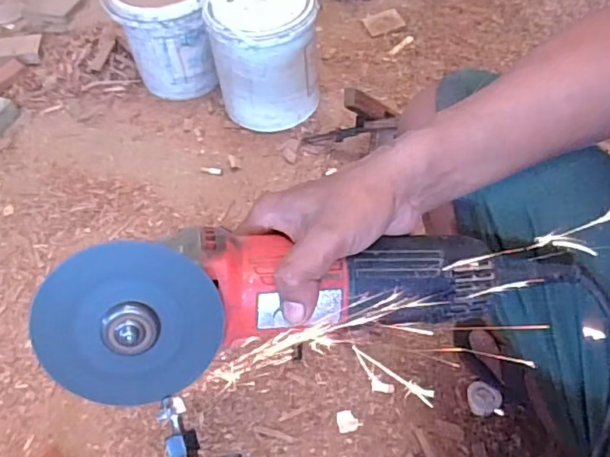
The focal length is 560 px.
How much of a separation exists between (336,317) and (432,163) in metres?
0.11

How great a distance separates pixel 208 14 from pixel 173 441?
2.441ft

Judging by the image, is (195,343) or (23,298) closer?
(195,343)

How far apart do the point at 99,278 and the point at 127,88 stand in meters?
0.95

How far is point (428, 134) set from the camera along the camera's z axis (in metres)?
0.34

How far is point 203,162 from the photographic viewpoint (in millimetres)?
989

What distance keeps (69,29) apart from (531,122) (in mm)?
1245

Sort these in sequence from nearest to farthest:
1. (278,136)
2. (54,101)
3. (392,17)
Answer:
(278,136) → (54,101) → (392,17)

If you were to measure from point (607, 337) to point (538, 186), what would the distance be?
4.76 inches

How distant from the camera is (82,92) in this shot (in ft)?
3.70

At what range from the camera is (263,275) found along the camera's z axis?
31.0 cm

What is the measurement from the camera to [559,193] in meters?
0.42

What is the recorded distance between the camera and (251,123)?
998 millimetres

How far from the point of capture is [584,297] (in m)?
0.40

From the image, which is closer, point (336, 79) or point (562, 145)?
point (562, 145)

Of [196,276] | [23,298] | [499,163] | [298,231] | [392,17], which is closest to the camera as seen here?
[196,276]

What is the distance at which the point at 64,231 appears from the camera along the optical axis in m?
0.89

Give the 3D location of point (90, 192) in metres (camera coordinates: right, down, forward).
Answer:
(-0.366, -0.062, 0.950)

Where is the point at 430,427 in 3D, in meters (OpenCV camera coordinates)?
(0.152, 0.241, 0.675)

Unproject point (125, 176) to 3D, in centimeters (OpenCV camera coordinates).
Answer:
(-31.4, -9.0, 97.3)

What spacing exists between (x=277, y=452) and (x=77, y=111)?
77.9cm

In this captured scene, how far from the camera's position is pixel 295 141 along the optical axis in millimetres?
998

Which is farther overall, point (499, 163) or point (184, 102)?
point (184, 102)
